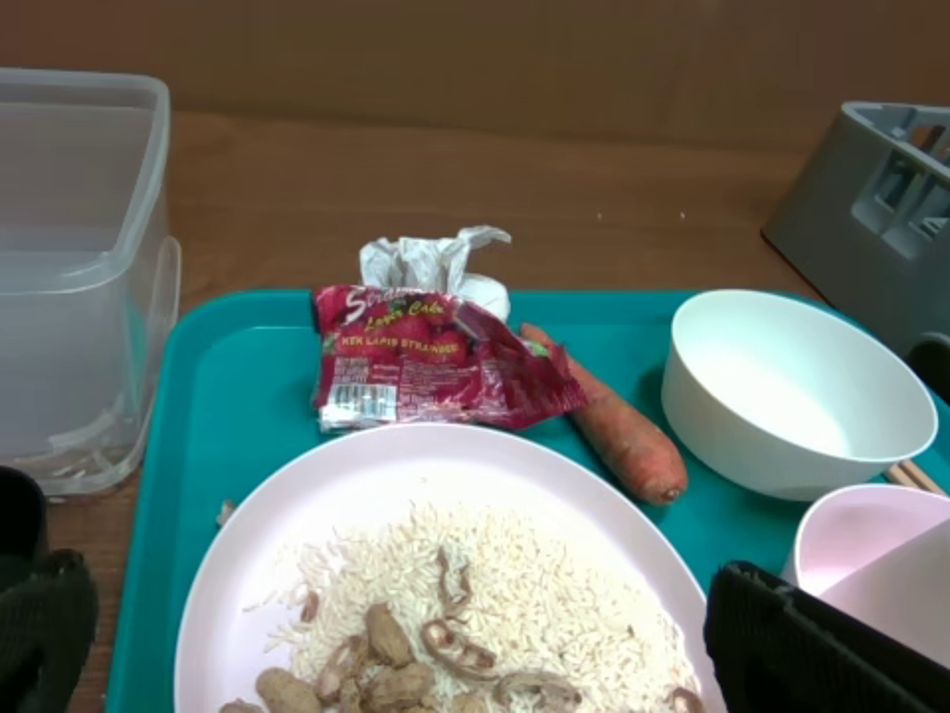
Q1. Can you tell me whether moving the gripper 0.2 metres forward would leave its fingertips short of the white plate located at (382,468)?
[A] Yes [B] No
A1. [B]

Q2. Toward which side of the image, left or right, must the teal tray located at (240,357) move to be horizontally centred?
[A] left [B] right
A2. [B]

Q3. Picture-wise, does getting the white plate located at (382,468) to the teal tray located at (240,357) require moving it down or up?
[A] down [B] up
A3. [B]

